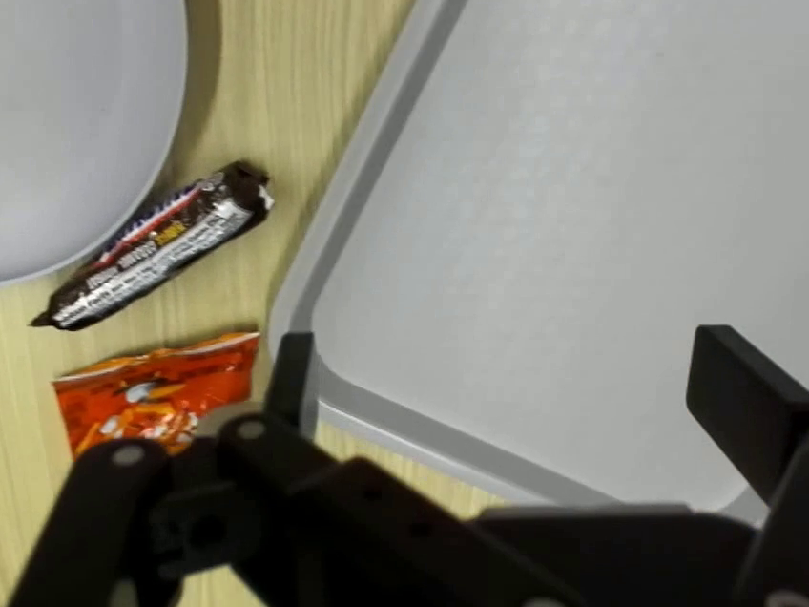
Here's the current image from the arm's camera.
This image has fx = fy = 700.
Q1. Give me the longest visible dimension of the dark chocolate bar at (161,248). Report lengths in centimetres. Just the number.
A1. 13.9

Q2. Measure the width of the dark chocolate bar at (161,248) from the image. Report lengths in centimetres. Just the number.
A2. 3.5

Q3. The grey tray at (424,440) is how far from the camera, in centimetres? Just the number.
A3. 38.1

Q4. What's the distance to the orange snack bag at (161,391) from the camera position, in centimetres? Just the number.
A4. 35.4

